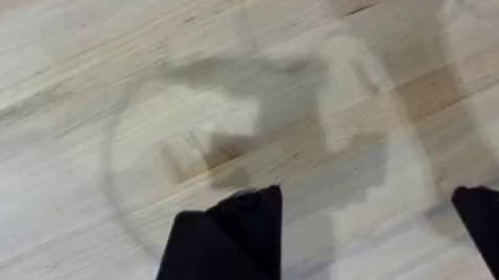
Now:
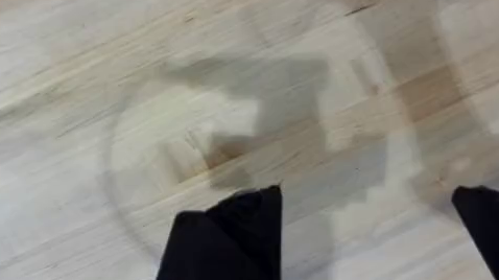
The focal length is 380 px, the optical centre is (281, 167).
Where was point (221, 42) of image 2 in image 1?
[221, 42]
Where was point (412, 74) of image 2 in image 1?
[412, 74]
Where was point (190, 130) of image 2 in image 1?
[190, 130]
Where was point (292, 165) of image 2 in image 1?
[292, 165]
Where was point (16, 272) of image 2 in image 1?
[16, 272]
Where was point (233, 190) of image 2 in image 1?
[233, 190]
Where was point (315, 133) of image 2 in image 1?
[315, 133]
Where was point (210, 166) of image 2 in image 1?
[210, 166]
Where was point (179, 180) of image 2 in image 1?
[179, 180]
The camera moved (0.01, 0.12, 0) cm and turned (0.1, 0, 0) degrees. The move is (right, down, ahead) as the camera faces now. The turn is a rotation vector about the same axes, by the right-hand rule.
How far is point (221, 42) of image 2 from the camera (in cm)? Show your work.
Same point in image 1: (221, 42)
Lens distortion: small
With the camera's turn undone = (221, 42) rotated by (-0.1, 0, 0) degrees = (221, 43)
Parallax in y = 43 - 42 = 1 px, too small to triangulate
Estimated depth ≈ 39.0 cm
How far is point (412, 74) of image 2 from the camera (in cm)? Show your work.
Same point in image 1: (412, 74)
Lens distortion: small
With the camera's turn undone = (412, 74) rotated by (-0.1, 0, 0) degrees = (412, 75)
Parallax in y = 75 - 74 = 1 px, too small to triangulate
Estimated depth ≈ 42.1 cm
